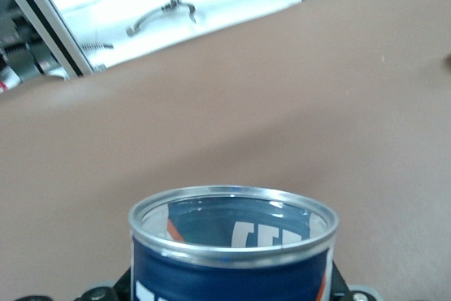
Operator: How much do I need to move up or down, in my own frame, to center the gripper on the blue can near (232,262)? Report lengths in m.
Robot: 0.039 m up.
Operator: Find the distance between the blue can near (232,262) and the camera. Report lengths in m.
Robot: 0.088 m.
